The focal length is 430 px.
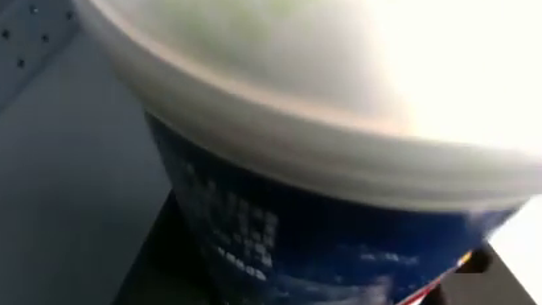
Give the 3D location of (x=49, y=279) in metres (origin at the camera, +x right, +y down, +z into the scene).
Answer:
(-0.110, 0.063, 0.214)

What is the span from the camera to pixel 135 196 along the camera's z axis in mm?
239

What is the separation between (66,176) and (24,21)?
0.112 meters

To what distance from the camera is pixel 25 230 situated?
225 millimetres

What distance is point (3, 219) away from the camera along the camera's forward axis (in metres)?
0.227

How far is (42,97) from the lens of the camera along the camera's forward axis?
268mm

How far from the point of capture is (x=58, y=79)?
0.277 metres

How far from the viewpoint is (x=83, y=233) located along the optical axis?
0.226 m

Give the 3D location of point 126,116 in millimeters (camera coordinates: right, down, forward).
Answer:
(-88, -22, 265)

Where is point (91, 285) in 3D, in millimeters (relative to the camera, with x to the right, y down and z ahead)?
(-89, 66, 214)

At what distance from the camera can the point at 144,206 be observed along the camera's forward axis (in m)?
0.237

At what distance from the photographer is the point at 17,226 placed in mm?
226

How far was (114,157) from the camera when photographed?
25.0 centimetres
